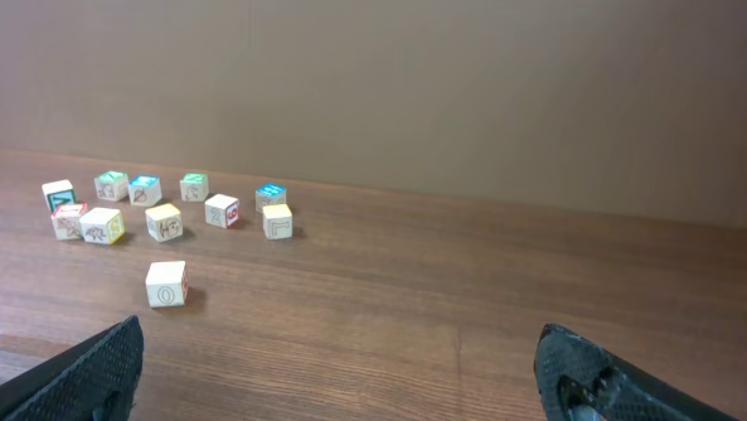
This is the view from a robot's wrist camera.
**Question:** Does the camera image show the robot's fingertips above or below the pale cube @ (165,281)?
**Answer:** below

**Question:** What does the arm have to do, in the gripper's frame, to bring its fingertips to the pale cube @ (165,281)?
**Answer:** 155 mm to the left, then 149 mm down, then 221 mm forward

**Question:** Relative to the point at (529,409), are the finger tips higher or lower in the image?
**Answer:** higher

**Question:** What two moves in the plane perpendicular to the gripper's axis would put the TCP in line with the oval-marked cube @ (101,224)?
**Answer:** 264 mm to the left, then 146 mm down

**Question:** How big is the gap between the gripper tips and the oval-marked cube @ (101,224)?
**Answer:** 438 mm

